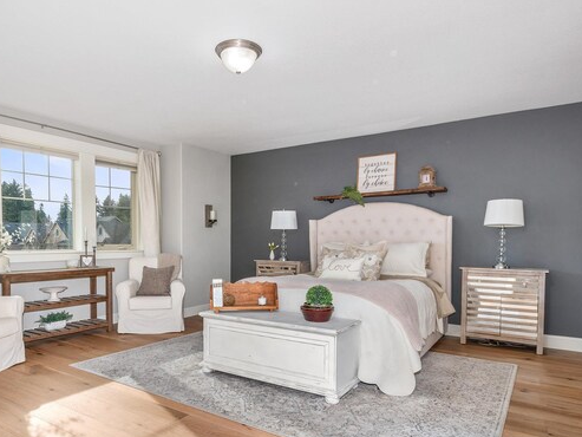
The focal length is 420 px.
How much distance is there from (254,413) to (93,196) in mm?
3674

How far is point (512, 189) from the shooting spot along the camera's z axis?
15.4 ft

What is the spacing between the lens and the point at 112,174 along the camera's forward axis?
5587 mm

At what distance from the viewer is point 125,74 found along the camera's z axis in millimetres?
3345

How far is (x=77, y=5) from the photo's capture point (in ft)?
7.55

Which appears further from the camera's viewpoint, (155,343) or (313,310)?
(155,343)

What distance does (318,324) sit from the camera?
10.0 feet

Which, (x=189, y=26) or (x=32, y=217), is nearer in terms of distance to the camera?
(x=189, y=26)

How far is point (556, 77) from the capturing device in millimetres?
3616

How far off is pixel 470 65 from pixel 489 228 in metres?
2.13

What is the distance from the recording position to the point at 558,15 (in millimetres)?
2566

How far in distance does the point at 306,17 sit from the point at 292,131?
2882 millimetres

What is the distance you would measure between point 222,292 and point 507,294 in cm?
284

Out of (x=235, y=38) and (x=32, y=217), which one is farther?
(x=32, y=217)

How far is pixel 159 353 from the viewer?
4002 mm

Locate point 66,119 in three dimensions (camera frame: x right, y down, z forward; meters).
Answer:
(-2.59, -1.14, 4.67)

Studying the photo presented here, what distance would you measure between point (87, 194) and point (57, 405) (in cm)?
297

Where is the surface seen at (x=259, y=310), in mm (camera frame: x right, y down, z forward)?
(-270, 756, 3498)

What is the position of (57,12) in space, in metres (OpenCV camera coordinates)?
(-1.38, -1.22, 2.37)

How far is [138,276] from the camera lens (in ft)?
17.2

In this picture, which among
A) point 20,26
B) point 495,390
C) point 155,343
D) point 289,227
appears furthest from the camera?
point 289,227

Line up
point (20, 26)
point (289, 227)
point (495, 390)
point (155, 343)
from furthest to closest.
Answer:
point (289, 227) → point (155, 343) → point (495, 390) → point (20, 26)

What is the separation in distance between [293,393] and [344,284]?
1.07m
